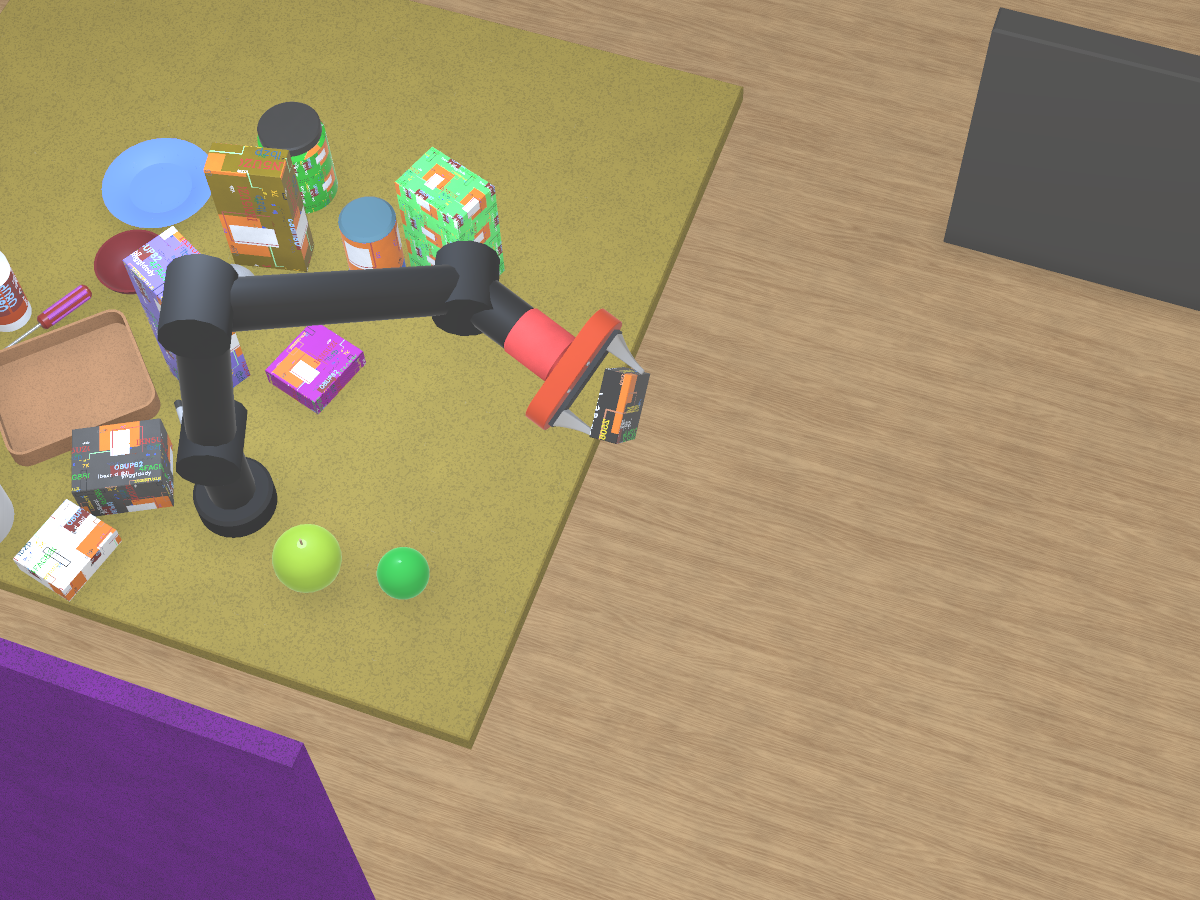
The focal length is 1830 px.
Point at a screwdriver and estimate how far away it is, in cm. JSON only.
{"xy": [60, 309], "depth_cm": 216.6}
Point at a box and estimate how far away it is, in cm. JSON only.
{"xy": [619, 405], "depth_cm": 182.1}
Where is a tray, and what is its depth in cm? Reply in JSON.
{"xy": [72, 385], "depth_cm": 213.1}
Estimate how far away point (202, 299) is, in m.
1.679
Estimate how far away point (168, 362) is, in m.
2.112
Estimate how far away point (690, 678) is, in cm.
278.4
